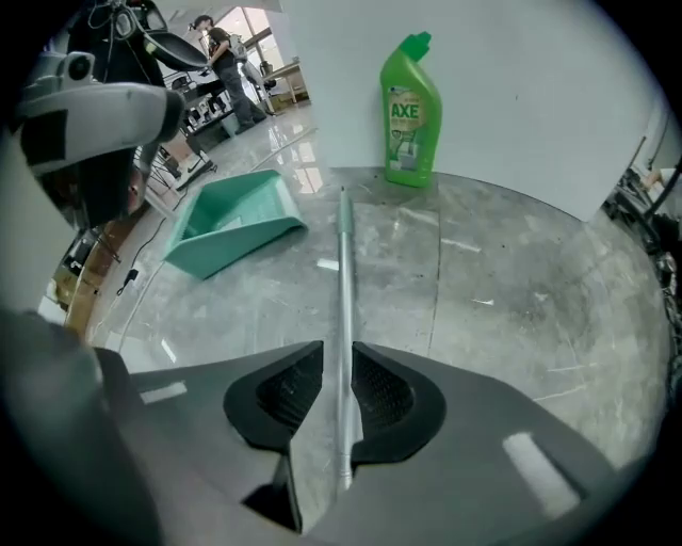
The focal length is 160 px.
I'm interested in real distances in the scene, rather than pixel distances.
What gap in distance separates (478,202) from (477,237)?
3.20 inches

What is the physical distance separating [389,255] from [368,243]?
35 mm

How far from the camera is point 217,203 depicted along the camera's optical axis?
307 millimetres

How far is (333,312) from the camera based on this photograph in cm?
18.7

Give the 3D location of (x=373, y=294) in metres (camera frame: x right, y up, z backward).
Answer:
(0.037, -0.028, -0.188)

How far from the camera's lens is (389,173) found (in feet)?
0.838

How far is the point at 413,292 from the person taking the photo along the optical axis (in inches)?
7.04

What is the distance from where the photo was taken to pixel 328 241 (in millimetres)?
237

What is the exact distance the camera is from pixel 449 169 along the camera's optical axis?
24.8 cm

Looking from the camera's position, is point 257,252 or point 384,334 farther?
point 257,252

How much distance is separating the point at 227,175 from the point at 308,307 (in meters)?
0.728

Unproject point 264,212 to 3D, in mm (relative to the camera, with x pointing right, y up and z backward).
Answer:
(-157, 120, -301)

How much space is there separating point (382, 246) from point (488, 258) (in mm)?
149

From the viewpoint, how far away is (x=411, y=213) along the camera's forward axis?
231 millimetres

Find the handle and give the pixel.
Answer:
[342, 278]

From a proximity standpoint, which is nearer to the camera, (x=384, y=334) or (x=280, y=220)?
(x=384, y=334)

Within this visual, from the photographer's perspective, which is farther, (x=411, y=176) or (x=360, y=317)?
(x=411, y=176)

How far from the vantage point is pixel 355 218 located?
0.813ft
